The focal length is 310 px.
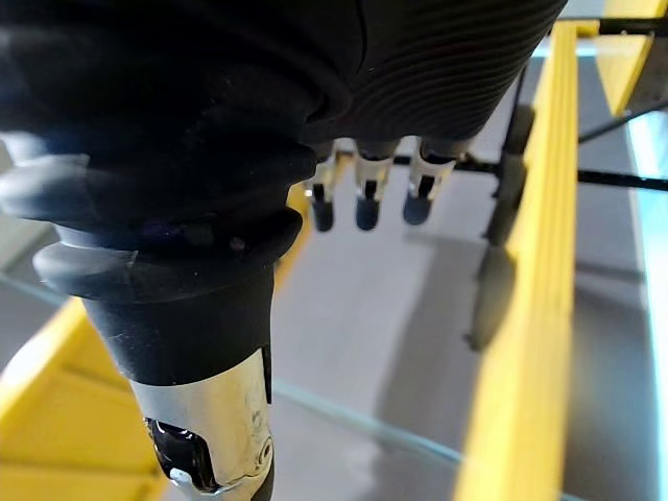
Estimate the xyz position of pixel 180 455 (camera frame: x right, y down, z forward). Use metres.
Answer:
(-0.039, 0.052, 0.085)

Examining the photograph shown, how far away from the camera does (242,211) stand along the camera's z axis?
6.3 centimetres

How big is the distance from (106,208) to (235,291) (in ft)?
0.10

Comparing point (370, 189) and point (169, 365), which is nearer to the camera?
point (169, 365)

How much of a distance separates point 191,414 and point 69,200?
6.1 cm

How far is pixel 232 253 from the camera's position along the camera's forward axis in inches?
2.44

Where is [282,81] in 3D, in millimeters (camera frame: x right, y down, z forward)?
(-8, -33, 58)

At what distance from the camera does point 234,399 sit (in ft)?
0.28

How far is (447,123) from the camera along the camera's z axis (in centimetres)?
9.6

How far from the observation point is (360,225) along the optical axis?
20.4 cm

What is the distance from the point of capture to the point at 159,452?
88mm

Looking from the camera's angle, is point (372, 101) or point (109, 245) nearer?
point (109, 245)

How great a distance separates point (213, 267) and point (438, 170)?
126 mm

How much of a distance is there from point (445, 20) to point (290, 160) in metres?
0.04

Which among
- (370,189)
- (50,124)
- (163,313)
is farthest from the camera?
(370,189)

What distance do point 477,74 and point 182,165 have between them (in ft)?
0.24

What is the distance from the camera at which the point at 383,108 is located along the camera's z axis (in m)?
0.09

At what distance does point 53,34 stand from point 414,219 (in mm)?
181

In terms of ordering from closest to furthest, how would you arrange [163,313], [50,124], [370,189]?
[50,124], [163,313], [370,189]

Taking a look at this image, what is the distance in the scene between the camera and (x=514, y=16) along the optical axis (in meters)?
0.07

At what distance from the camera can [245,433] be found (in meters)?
0.09

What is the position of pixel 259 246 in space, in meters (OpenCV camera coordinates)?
(-0.014, -0.003, 0.065)

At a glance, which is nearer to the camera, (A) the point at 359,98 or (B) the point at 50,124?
(B) the point at 50,124
